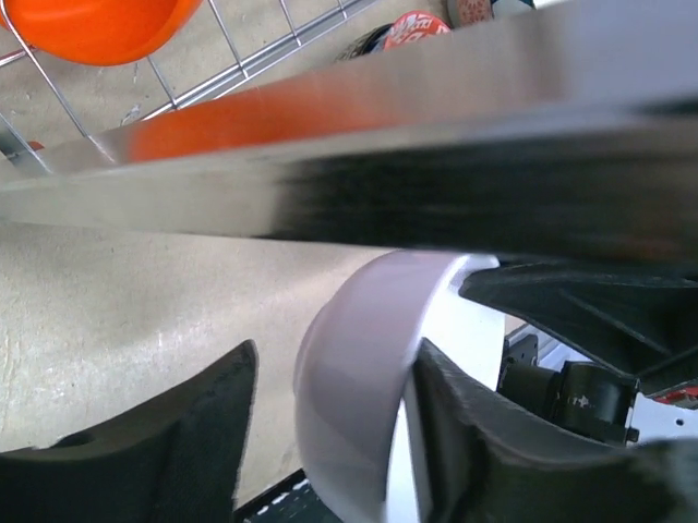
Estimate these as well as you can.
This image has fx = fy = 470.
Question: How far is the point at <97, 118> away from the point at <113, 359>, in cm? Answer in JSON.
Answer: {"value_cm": 11.5}

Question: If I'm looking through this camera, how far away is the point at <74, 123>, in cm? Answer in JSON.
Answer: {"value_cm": 20.9}

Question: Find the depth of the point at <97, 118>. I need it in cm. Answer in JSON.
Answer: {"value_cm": 21.6}

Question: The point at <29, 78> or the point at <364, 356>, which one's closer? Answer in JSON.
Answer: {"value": "point at <364, 356>"}

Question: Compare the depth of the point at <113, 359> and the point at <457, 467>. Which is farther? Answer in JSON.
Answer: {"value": "point at <113, 359>"}

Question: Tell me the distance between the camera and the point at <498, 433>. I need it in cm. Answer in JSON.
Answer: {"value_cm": 7.3}

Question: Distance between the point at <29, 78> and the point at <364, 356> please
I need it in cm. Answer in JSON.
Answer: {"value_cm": 18.0}

